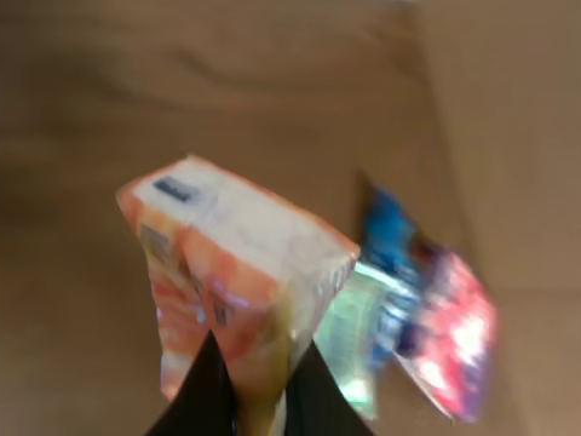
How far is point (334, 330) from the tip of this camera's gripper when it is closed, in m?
0.226

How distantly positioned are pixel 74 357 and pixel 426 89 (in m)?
0.528

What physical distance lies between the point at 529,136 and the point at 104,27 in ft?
1.703

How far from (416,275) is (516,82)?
0.321m

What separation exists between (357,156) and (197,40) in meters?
0.201

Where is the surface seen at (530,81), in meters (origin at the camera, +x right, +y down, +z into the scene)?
(0.302, -0.172, 0.523)

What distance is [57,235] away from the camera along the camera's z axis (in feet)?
0.695

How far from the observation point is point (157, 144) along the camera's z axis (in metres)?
0.263

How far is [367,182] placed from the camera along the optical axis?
0.427 metres

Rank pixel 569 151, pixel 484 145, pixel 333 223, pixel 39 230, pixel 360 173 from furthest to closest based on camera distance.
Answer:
pixel 484 145
pixel 569 151
pixel 360 173
pixel 333 223
pixel 39 230

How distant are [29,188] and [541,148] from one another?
1.880 feet

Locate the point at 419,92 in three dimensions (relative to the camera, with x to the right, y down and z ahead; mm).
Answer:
(169, -166, 537)

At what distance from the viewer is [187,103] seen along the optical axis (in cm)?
28.4

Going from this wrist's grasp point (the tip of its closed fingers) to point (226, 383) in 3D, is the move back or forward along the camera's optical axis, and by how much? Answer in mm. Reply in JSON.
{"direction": "back", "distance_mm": 26}

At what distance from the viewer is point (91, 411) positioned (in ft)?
0.695

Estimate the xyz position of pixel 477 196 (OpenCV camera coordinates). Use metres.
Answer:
(0.264, -0.030, 0.585)

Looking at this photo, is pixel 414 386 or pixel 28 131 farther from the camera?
pixel 414 386

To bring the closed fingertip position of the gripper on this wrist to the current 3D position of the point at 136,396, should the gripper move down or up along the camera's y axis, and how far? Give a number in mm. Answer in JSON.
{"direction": "down", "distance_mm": 74}

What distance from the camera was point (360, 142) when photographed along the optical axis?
16.85 inches

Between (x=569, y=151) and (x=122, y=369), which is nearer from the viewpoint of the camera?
(x=122, y=369)

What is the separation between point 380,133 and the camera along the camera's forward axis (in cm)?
45.7

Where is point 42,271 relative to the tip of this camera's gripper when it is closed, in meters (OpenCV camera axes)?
(-0.127, -0.005, 0.110)

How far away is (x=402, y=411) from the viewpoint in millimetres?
410

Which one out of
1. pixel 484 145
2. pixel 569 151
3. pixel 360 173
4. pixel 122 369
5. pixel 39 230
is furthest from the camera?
pixel 484 145

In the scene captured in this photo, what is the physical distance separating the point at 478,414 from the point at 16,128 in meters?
0.578

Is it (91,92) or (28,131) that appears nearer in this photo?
(28,131)

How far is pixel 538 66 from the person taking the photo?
1.696 feet
